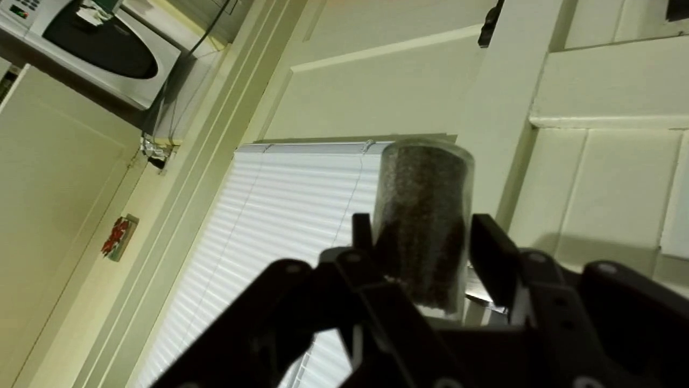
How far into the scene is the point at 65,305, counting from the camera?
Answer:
About 133.4 cm.
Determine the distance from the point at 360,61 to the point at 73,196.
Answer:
About 106.9 cm.
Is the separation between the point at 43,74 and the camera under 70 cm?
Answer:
No.
